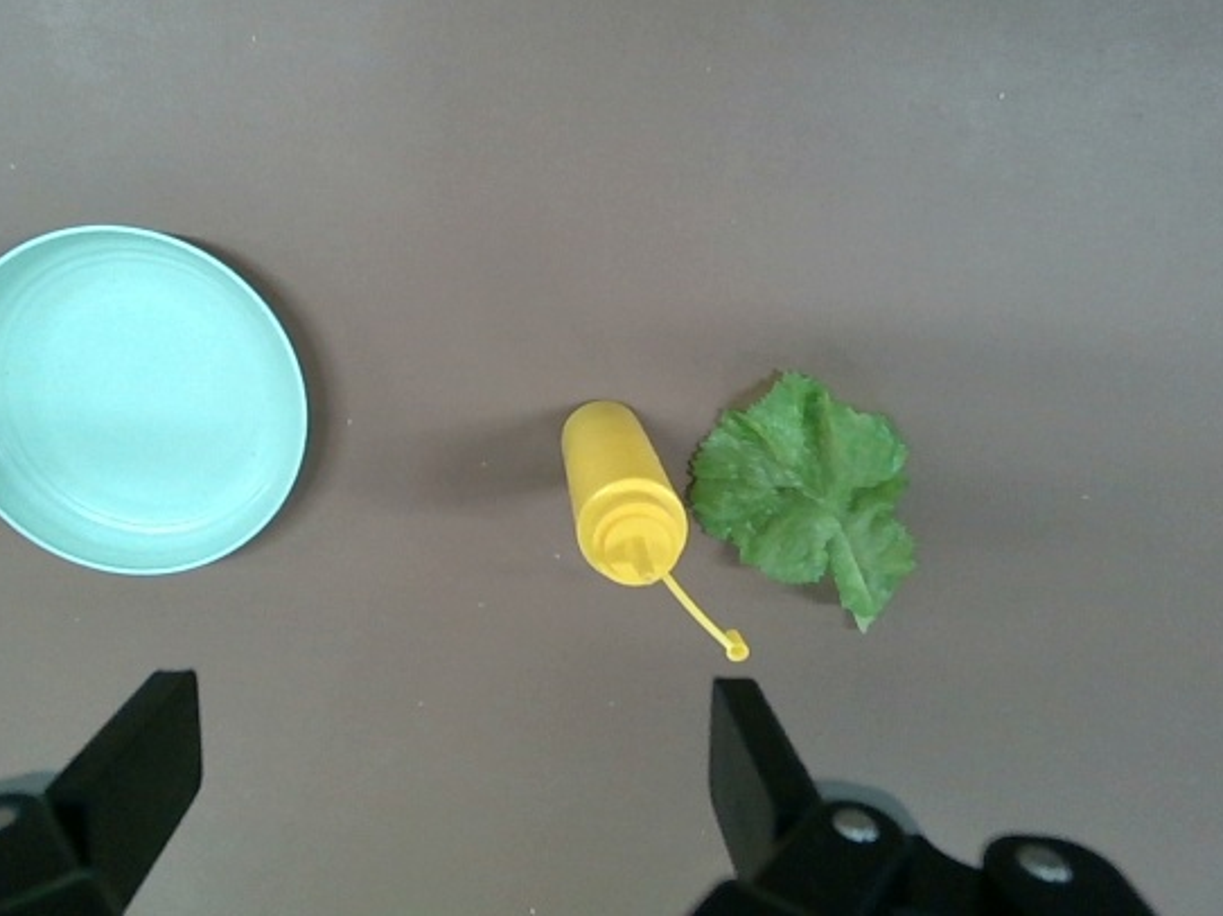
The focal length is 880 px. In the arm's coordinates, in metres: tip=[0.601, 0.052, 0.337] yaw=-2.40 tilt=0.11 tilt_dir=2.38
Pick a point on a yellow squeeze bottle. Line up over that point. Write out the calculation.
Yellow squeeze bottle: pixel (632, 526)
Going straight down, the gripper lands at: (489, 352)
Gap right in the image ≈ 0.061 m
Gap up in the image ≈ -0.046 m
Image right, in the arm's axes = (cos(yaw), sin(yaw)) = (cos(-2.40), sin(-2.40)) = (-0.737, -0.675)
Image up, in the arm's axes = (-sin(yaw), cos(yaw)) = (0.675, -0.737)
Move = gap right × image right + gap up × image up = 0.061 × (-0.737, -0.675) + (-0.046) × (0.675, -0.737) = (-0.076, -0.007) m
Target = tip + move = (0.601, 0.052) + (-0.076, -0.007) = (0.525, 0.045) m
Distance to move = √((-0.076)² + (-0.007)²) = 0.076 m
Lined up already (within 0.02 m)? 0.076 ≥ 0.02, so no
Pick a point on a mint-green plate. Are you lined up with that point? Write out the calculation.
Mint-green plate: pixel (125, 407)
Going straight down, the gripper lands at: (489, 352)
Gap right in the image ≈ -0.206 m
Gap up in the image ≈ -0.027 m
Image right, in the arm's axes = (cos(yaw), sin(yaw)) = (cos(-2.40), sin(-2.40)) = (-0.737, -0.675)
Image up, in the arm's axes = (-sin(yaw), cos(yaw)) = (0.675, -0.737)
Move = gap right × image right + gap up × image up = -0.206 × (-0.737, -0.675) + (-0.027) × (0.675, -0.737) = (0.134, 0.159) m
Target = tip + move = (0.601, 0.052) + (0.134, 0.159) = (0.735, 0.211) m
Distance to move = √(0.134² + 0.159²) = 0.208 m
Lined up (within 0.02 m)? 0.208 ≥ 0.02, so no
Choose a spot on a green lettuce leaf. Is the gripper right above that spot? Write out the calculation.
Green lettuce leaf: pixel (797, 474)
Going straight down, the gripper lands at: (489, 352)
Gap right in the image ≈ 0.177 m
Gap up in the image ≈ -0.074 m
Image right, in the arm's axes = (cos(yaw), sin(yaw)) = (cos(-2.40), sin(-2.40)) = (-0.737, -0.675)
Image up, in the arm's axes = (-sin(yaw), cos(yaw)) = (0.675, -0.737)
Move = gap right × image right + gap up × image up = 0.177 × (-0.737, -0.675) + (-0.074) × (0.675, -0.737) = (-0.180, -0.065) m
Target = tip + move = (0.601, 0.052) + (-0.180, -0.065) = (0.421, -0.013) m
Distance to move = √((-0.180)² + (-0.065)²) = 0.191 m
Lined up (within 0.02 m)? 0.191 ≥ 0.02, so no
